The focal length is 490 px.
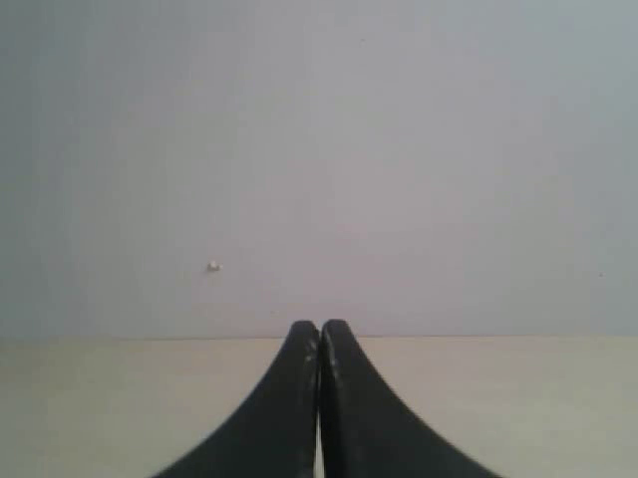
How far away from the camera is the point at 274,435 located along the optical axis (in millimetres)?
71

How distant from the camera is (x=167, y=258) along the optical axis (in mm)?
805

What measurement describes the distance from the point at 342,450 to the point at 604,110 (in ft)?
2.092

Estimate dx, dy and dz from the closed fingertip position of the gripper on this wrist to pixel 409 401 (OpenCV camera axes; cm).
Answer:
(10.3, 17.2, 43.2)

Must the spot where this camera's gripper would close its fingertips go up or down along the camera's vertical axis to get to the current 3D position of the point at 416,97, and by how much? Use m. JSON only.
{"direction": "up", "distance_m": 0.193}

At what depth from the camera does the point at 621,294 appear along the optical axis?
63.6 cm

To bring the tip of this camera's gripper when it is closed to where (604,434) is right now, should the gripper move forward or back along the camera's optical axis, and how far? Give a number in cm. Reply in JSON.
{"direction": "forward", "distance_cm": 33.9}

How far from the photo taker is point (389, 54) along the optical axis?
63.9cm

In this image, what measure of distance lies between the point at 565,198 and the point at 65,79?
0.746 meters

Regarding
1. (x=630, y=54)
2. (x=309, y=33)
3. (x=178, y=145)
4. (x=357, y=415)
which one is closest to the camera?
(x=357, y=415)

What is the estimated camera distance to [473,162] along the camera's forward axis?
2.124 feet

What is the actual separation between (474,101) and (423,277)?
247mm

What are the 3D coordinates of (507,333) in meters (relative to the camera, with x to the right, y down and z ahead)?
(0.262, 0.156, 0.681)

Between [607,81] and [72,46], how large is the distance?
2.425ft

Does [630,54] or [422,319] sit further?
[422,319]

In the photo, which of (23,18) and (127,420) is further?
(23,18)

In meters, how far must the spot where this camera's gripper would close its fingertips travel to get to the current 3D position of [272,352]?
0.627

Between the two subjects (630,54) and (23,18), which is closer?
(630,54)

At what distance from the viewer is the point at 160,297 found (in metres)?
0.827

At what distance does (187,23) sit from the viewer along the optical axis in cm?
69.5

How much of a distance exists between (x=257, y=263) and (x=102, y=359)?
0.960 ft

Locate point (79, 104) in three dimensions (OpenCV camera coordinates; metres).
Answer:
(-0.373, -0.182, 0.776)

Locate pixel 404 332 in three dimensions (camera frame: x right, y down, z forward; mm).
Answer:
(128, 165, 724)

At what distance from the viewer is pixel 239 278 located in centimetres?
77.6

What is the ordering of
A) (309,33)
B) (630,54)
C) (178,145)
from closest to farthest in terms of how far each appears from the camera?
1. (630,54)
2. (309,33)
3. (178,145)

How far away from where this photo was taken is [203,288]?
800mm

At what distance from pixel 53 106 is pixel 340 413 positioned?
855 millimetres
